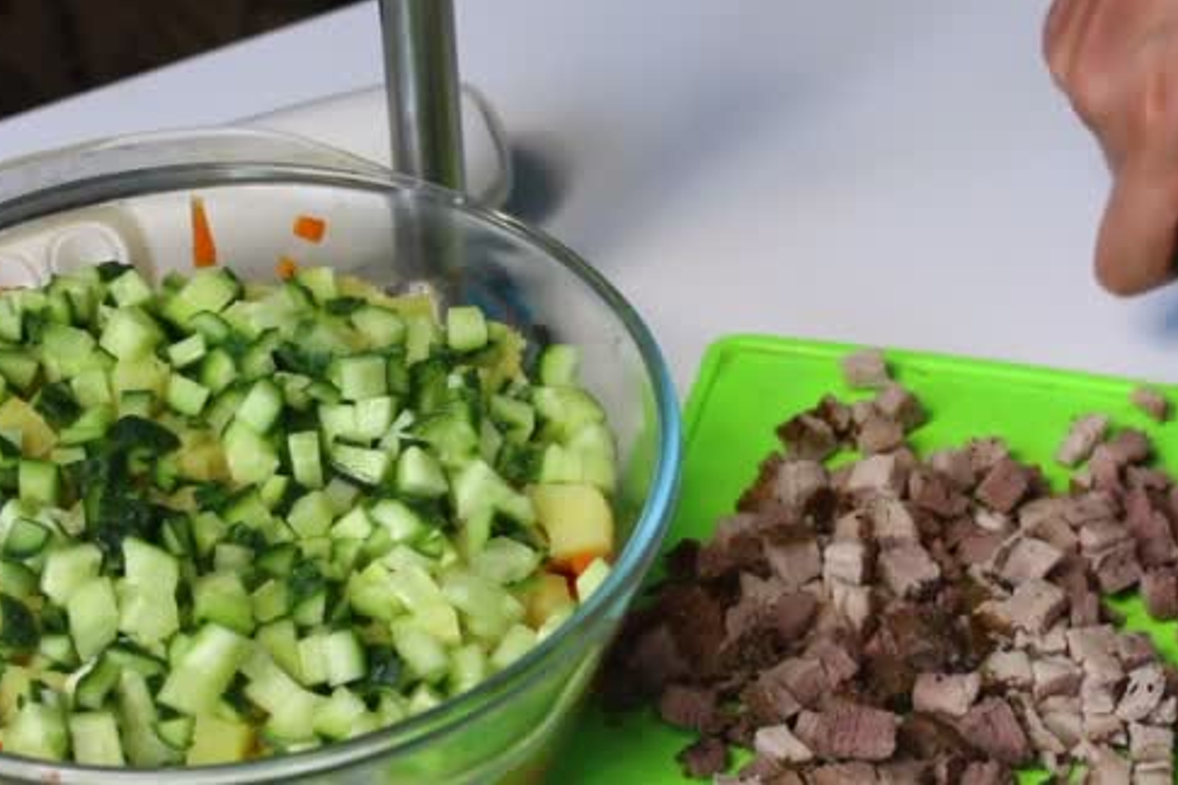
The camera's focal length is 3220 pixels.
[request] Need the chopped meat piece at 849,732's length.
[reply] approximately 2.9cm
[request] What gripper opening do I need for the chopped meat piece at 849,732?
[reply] approximately 1.6cm
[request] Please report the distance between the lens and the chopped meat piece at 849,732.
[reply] approximately 94.8cm
